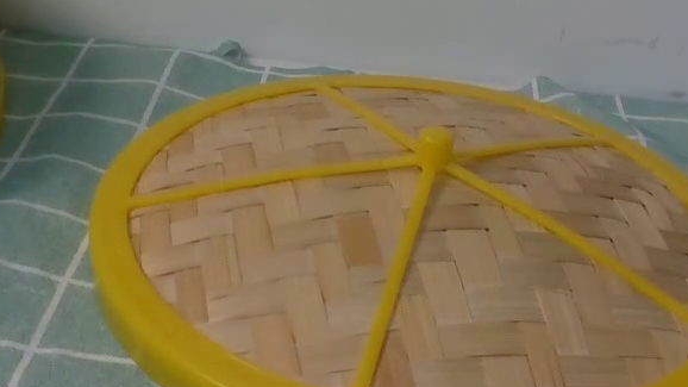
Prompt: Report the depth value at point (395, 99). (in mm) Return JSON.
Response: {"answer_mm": 505}

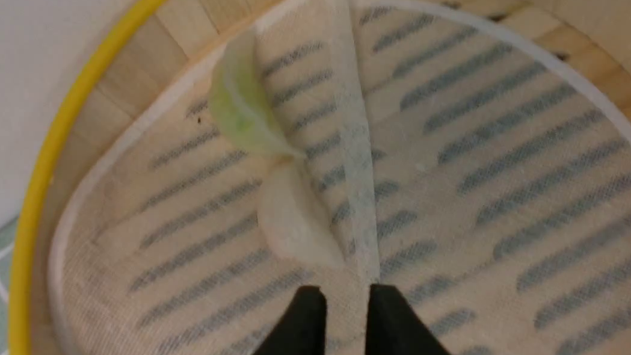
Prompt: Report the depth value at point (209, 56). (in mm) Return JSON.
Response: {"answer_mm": 246}

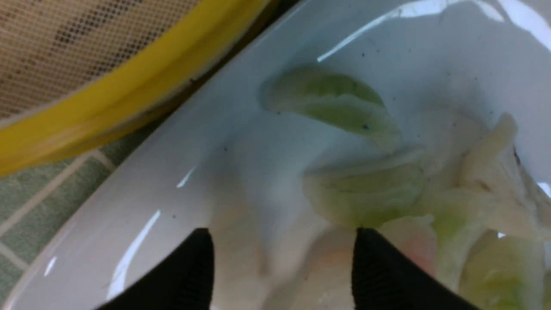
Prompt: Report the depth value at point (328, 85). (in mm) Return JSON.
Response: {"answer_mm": 145}

